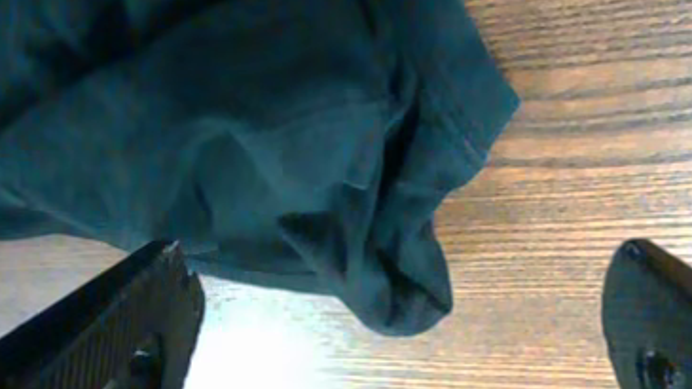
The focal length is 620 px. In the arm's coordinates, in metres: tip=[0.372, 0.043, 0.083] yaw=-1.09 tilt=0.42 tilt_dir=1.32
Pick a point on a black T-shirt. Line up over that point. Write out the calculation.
Black T-shirt: at (141, 48)
Spot straight below the gripper: (501, 196)
Offset right in the picture ≈ -0.119 m
Offset up in the picture ≈ 0.043 m
Picture right, in the arm's axes = (cos(yaw), sin(yaw)) = (cos(-1.09), sin(-1.09)) = (0.462, -0.887)
Picture up, in the arm's axes = (-sin(yaw), cos(yaw)) = (0.887, 0.462)
Move = offset right × picture right + offset up × picture up = -0.119 × (0.462, -0.887) + 0.043 × (0.887, 0.462) = (-0.017, 0.125) m
New position = tip + move = (0.372, 0.043) + (-0.017, 0.125) = (0.355, 0.168) m
Distance to move = √((-0.017)² + 0.125²) = 0.126 m
Lined up before moving (within 0.02 m)? 0.126 ≥ 0.02, so no
